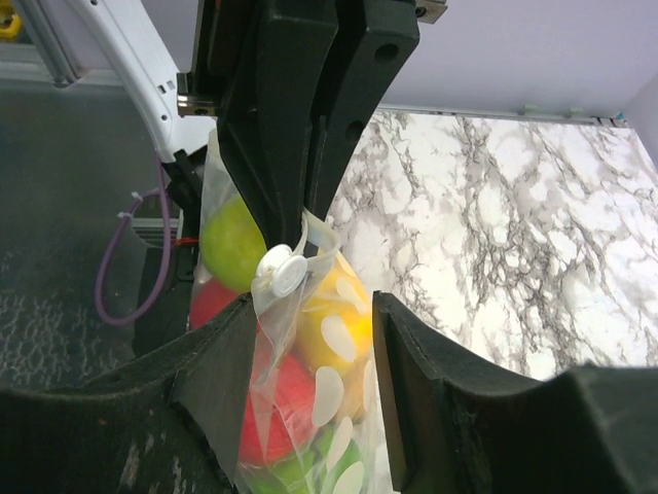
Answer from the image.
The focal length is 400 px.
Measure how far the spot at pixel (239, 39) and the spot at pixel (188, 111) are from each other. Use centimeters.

6.2 centimetres

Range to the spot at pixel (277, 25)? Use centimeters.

11.0 centimetres

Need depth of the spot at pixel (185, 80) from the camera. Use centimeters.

17.8 centimetres

